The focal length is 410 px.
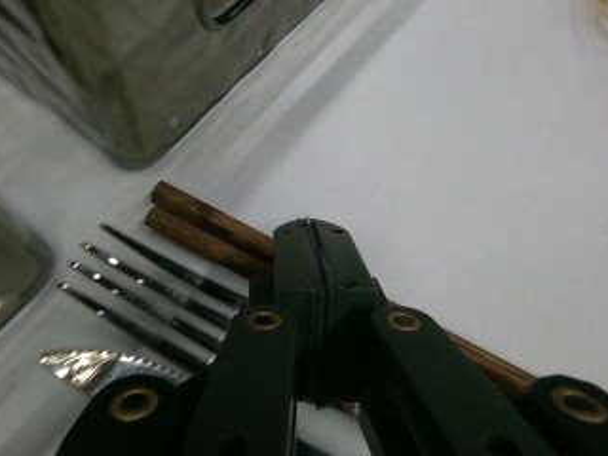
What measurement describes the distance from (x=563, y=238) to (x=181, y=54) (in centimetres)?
13.0

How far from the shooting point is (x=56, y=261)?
0.111 meters

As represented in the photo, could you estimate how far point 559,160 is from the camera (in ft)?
0.496

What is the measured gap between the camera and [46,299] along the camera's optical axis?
0.108 meters

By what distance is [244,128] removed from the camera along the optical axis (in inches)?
5.34

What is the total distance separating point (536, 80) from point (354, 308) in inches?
5.46

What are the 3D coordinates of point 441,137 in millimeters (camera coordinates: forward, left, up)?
(147, -47, 31)

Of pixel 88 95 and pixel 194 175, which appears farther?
pixel 194 175

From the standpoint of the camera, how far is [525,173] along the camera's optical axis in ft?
0.482

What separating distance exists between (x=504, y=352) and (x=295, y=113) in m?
0.098

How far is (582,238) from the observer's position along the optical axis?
0.141m

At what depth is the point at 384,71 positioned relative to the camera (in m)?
0.153

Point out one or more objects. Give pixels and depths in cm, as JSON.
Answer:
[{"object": "wooden-handled fork", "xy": [156, 284], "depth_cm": 11.2}, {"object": "dark wooden chopsticks", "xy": [211, 230], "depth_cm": 12.0}]

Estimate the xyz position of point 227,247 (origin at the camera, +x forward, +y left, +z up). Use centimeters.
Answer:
(11.9, 2.3, -0.6)

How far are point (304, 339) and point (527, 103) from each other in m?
0.135

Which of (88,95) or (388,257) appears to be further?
(388,257)

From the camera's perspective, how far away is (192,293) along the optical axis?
11.3cm

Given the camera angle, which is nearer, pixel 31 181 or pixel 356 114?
pixel 31 181
